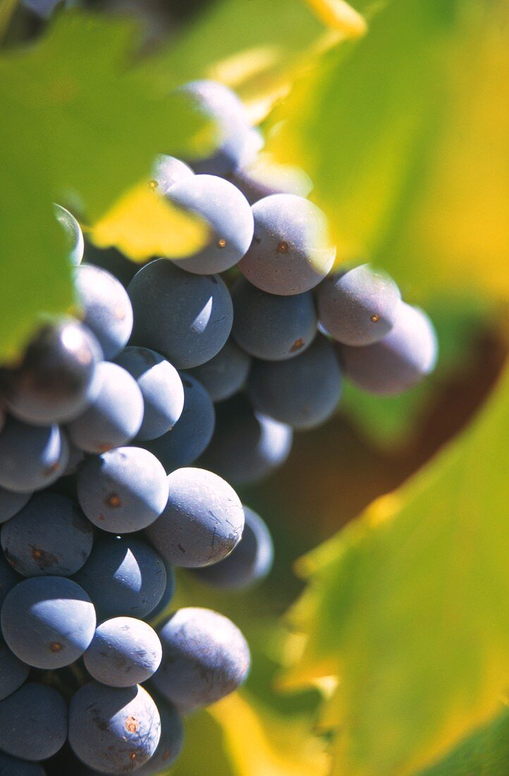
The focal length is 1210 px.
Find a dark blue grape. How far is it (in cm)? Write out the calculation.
Pixel: (180, 312)
Edges: (137, 274), (220, 349)
Size in the image = sqrt((220 - 137)^2 + (349 - 274)^2) = 112 px
Real size ≈ 1.5 cm
Distance from the camera = focal length * real size / size in the image = 1210 * 1.5 / 112 = 16.2 cm
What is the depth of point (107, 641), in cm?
16.0
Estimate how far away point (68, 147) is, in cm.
13.4
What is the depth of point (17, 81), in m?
0.138
